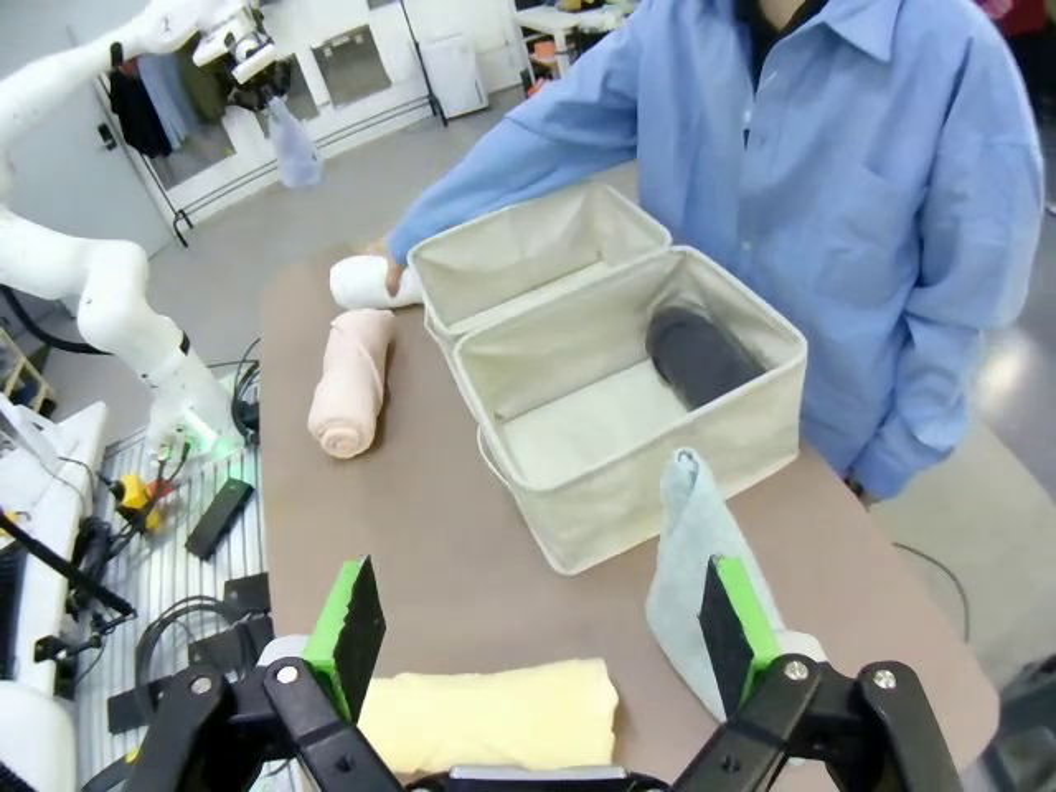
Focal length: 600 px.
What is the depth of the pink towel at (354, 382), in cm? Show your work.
Real size ~ 7.4 cm
Edges: (324, 375), (382, 389)
Size in pixels = sqrt((382 - 324)**2 + (389 - 375)**2) = 60 px
Distance from the camera = focal length * real size / size in pixels = 600 * 7.4 / 60 = 74.0 cm
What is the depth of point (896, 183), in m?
0.42
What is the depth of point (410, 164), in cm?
349.9
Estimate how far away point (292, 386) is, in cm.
83.8
